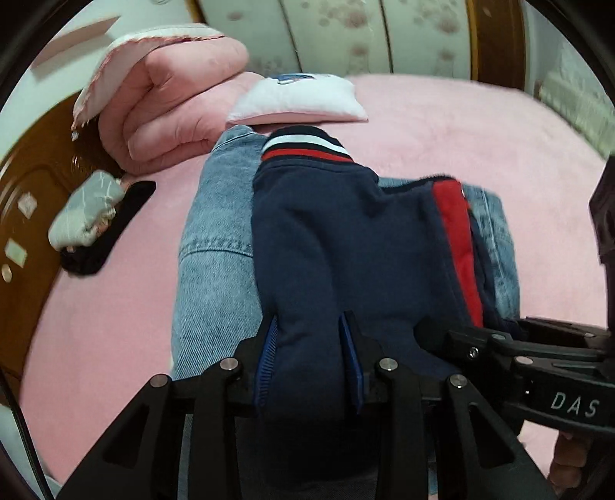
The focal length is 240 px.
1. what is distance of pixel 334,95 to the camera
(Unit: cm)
I'd estimate 56.0 centimetres.
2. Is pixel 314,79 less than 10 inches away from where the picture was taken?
no
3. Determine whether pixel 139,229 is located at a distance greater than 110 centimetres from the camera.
no
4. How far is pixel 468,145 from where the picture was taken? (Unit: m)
Looks like 0.451 metres.
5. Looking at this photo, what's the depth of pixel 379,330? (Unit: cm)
I'd say 12.9 centimetres.
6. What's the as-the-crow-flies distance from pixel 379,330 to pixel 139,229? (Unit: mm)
639 millimetres or so.
